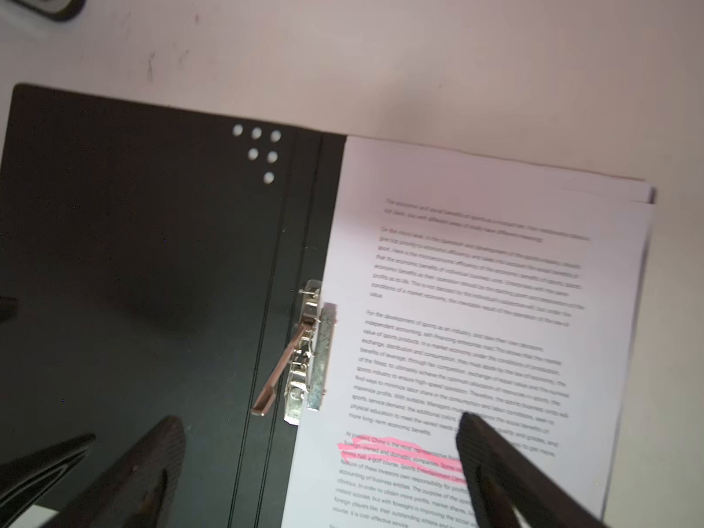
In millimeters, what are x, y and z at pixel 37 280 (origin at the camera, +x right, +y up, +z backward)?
(-255, -13, -210)

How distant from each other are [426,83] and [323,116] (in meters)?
0.08

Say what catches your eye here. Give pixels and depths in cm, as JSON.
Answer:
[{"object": "metal clip", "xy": [308, 357], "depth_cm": 22.0}, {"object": "files", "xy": [482, 297], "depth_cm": 22.7}]

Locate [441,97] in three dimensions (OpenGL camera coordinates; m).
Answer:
(0.065, 0.116, -0.229)

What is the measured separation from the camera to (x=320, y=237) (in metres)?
0.22

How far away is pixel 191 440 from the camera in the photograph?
214 mm

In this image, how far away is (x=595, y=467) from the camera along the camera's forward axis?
0.23 metres

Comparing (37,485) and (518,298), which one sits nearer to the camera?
(37,485)

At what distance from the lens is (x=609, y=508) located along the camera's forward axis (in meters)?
0.23

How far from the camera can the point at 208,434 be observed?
0.703ft

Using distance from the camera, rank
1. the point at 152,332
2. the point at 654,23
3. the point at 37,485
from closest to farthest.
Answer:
1. the point at 37,485
2. the point at 152,332
3. the point at 654,23

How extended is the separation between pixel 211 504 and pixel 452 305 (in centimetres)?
23.0

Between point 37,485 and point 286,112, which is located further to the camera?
point 286,112

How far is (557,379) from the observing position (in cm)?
22.8

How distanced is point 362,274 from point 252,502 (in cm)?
18.1

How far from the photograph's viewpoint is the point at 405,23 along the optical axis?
0.23 m

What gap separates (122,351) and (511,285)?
29.8 centimetres

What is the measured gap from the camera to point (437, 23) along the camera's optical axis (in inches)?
9.06
